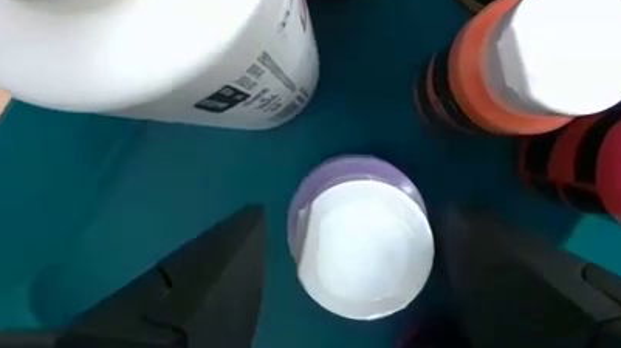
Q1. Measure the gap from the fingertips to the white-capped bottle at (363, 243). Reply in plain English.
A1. Right now, the white-capped bottle at (363, 243) is 14 millimeters from the gripper tips.

